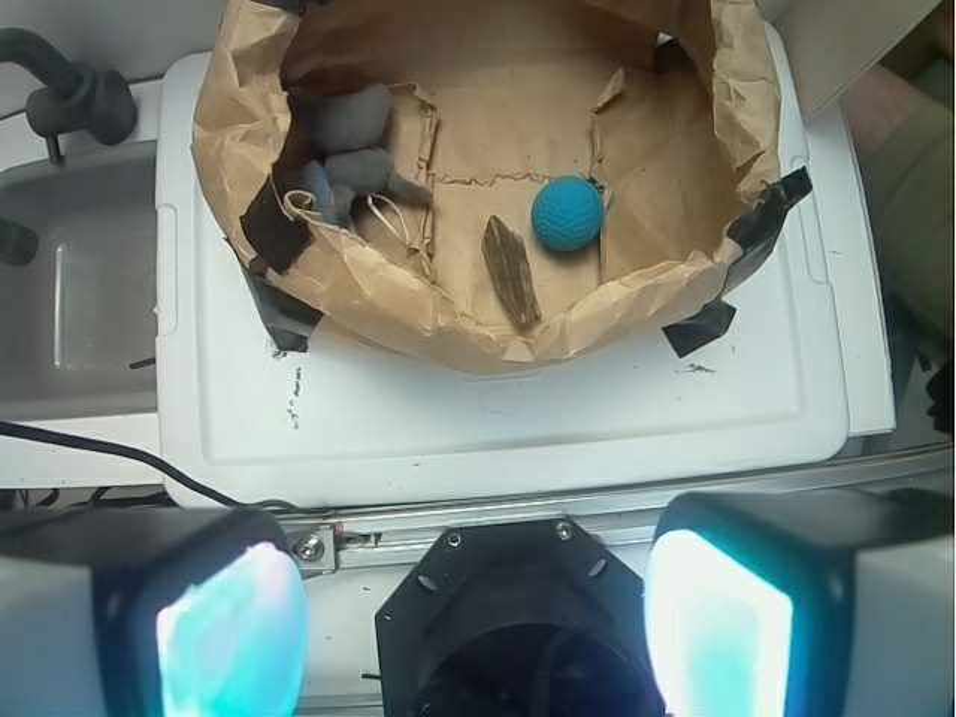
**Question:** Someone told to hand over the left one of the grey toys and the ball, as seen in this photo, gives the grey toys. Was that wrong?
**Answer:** No.

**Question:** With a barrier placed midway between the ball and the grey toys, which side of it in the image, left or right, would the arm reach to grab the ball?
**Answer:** Right.

